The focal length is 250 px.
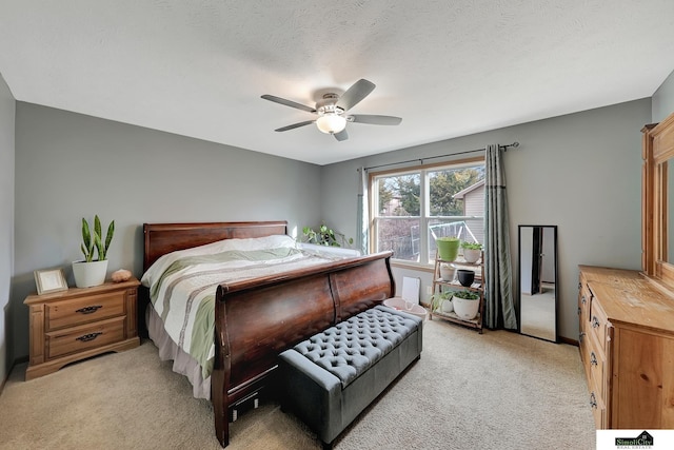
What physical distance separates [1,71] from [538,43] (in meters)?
3.81

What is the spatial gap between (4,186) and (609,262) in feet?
18.4

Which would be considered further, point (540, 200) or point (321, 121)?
point (540, 200)

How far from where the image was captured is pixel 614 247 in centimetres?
254

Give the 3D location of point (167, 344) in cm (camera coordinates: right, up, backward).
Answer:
(-159, -112, -237)

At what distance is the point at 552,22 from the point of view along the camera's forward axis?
1410mm

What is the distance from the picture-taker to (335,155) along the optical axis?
14.7ft

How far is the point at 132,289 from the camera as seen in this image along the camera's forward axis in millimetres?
2689

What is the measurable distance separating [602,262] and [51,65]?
5.12 meters

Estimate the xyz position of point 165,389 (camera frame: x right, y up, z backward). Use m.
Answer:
(-1.40, -1.34, -2.06)

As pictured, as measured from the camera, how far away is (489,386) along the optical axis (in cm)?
208

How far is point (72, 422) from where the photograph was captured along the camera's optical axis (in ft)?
5.65

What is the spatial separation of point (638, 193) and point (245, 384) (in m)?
3.83

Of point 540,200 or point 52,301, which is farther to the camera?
point 540,200

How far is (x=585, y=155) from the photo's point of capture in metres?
2.66

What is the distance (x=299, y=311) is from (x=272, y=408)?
27.6 inches

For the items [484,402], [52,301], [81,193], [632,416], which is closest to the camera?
[632,416]

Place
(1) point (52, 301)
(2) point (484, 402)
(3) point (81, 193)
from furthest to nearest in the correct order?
(3) point (81, 193) → (1) point (52, 301) → (2) point (484, 402)

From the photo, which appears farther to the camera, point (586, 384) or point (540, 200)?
point (540, 200)

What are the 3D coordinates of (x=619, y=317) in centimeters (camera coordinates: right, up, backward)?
(149, -49, -133)

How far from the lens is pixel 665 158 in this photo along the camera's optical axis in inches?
74.2

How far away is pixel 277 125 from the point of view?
9.95 ft

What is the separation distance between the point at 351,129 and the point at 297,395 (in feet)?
9.26
